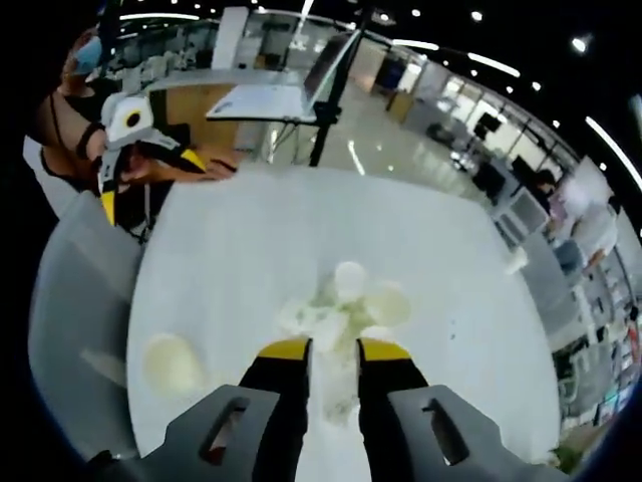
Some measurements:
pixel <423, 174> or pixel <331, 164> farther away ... pixel <423, 174>
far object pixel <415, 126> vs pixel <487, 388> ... pixel <415, 126>
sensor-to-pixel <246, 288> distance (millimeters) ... 315
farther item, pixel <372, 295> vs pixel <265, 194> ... pixel <265, 194>
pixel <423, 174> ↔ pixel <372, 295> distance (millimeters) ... 3185
